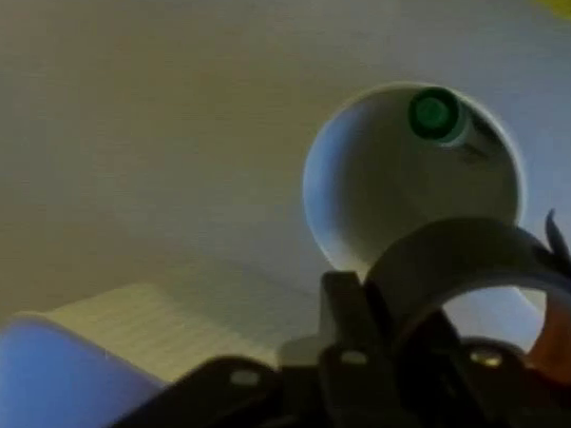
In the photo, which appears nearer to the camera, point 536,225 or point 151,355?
point 151,355

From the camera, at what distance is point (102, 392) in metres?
0.375

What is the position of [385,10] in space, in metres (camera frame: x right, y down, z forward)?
(0.049, -0.101, 0.386)

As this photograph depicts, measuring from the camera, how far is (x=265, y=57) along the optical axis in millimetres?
413

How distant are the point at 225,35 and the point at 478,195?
0.596 ft

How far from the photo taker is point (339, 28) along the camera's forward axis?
0.396m

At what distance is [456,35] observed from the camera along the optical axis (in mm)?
375

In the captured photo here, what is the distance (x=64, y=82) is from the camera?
46.6 cm

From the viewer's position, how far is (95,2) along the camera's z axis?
44.9cm

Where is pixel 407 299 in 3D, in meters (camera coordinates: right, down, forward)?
(0.024, 0.017, 0.153)

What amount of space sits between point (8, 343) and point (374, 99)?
16.8 centimetres

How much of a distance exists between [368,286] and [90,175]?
1.092 ft

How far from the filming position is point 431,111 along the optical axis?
0.844ft

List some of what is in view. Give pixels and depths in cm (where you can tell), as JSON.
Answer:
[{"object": "dark ring", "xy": [469, 250]}, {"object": "green-tipped marker", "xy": [434, 115], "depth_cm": 25.7}]

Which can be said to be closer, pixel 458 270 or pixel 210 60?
pixel 458 270

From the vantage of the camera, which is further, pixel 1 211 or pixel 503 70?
pixel 1 211

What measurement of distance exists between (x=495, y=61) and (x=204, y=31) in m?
0.155

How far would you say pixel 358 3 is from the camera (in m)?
0.391
